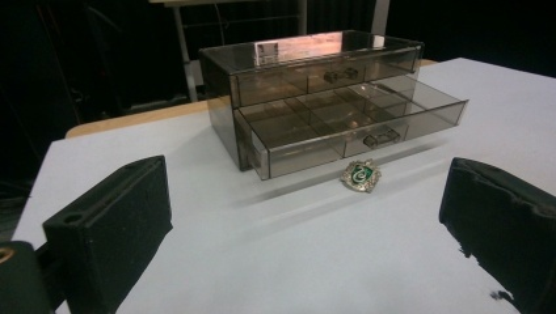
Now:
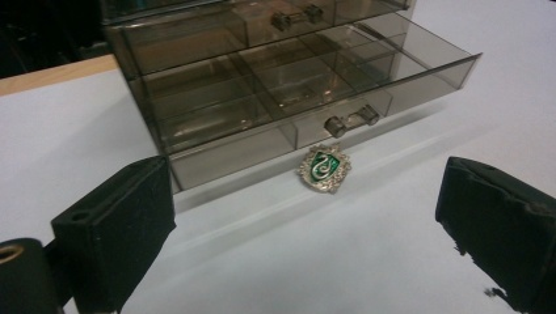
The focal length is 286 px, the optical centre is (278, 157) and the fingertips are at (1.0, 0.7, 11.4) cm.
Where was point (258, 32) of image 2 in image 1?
[315, 84]
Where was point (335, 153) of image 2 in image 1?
[368, 165]
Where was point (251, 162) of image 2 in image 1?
[312, 164]
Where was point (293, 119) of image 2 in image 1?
[343, 134]
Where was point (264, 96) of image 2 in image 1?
[317, 125]
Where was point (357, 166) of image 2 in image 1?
[385, 175]
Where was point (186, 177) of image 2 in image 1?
[273, 168]
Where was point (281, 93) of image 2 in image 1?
[328, 125]
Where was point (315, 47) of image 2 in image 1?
[347, 98]
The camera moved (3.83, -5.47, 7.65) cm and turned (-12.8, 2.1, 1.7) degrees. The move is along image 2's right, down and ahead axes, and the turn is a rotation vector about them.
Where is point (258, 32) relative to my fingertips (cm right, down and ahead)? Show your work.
Same point in image 1: (315, 84)
Lens distortion: small
Without the rotation = (315, 84) rotated by (12.8, -2.1, -1.7) degrees = (304, 10)
Shift in x = 304 − 258 = 46 px
Pixels from centre = 304 − 278 = 26 px
Depth = (focal length × move right − pixels from centre × move ahead) / shift = (286 × 3.83 − 26 × 7.65) / 46 = (1095.38 − 198.9) / 46 = 896.48 / 46 = 19.5 cm
Right of the camera ≈ -1.3 cm
Down from the camera ≈ -8.7 cm
From the fingertips = (right, down, depth) − fingertips = (-1.3, -8.7, 19.5) − (1.0, 0.7, 11.4) = (-2.3, -9.4, 8.1) cm
Between the fingers? no
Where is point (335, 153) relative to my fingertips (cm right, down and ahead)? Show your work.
Same point in image 1: (368, 165)
Lens distortion: small
Without the rotation = (368, 165) rotated by (12.8, -2.1, -1.7) degrees = (357, 98)
Shift in y = 98 − 153 = -55 px
Pixels from centre = 98 − 157 = -59 px
Depth = (focal length × move down − pixels from centre × move ahead) / shift = (286 × (-5.47) − (-59) × 7.65) / (-55) = (-1564.42 − (-451.35)) / (-55) = -1113.07 / (-55) = 20.2 cm
Right of the camera = (x − centre x) × depth / focal length = (335 − 278) × 20.2 / 286 = 4.0 cm
Down from the camera = (y − centre y) × depth / focal length = (153 − 157) × 20.2 / 286 = -0.3 cm
From the fingertips = (right, down, depth) − fingertips = (4.0, -0.3, 20.2) − (1.0, 0.7, 11.4) = (3.0, -1.0, 8.8) cm
Between the fingers? no
